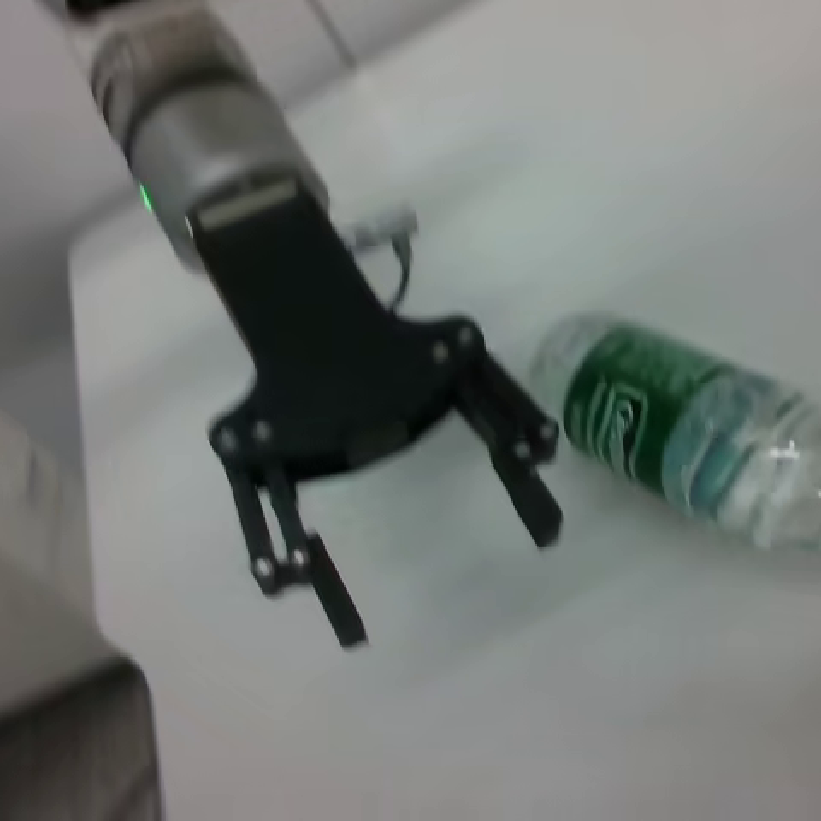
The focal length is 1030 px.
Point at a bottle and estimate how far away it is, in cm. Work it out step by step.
Position in the image: (726, 454)
Endpoints: (716, 528), (784, 384)
Apparent size = sqrt((784 - 716)**2 + (528 - 384)**2) = 159 px
Real size ~ 5.7 cm
Distance from the camera = focal length * real size / apparent size = 1030 * 5.7 / 159 = 36.9 cm
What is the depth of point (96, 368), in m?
0.66
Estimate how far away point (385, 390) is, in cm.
31.1
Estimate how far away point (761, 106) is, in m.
0.57
